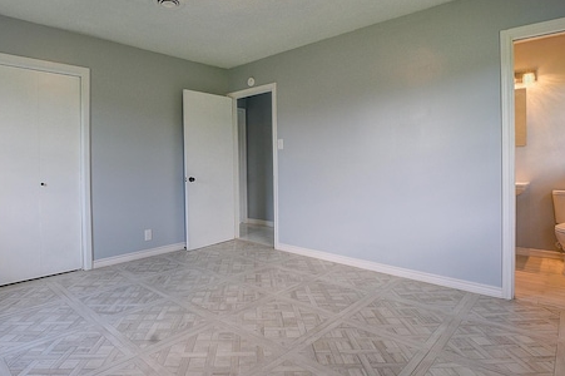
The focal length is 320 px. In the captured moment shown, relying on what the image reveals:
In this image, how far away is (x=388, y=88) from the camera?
10.5ft

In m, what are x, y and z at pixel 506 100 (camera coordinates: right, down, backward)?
(1.78, -0.71, -2.61)

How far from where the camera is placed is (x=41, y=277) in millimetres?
3229

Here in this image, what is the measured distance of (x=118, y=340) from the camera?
2139mm

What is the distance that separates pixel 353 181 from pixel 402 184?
1.71 feet

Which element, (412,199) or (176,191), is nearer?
(412,199)

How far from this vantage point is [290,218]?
4.19m

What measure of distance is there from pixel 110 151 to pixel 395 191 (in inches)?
123

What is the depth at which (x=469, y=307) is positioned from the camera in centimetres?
263

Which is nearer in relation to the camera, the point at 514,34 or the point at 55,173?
the point at 514,34

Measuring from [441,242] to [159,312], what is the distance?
248 cm

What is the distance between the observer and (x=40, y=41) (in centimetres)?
301

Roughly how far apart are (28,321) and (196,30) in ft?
9.62

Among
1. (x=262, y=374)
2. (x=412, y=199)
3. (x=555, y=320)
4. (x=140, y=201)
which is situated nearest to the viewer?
(x=262, y=374)

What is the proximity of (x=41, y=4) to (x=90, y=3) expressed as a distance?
44cm

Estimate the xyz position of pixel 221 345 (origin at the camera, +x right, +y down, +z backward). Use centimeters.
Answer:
(-39, 97, -209)

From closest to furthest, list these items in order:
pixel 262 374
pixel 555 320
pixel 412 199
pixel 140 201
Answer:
1. pixel 262 374
2. pixel 555 320
3. pixel 412 199
4. pixel 140 201

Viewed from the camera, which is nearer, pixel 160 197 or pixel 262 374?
pixel 262 374

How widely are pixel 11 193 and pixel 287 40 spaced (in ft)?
10.6

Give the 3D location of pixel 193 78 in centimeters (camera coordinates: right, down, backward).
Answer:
(-125, -154, -434)

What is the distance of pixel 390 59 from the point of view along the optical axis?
10.4 feet

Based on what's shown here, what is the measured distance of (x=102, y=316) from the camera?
246 cm

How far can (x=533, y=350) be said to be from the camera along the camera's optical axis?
207 centimetres
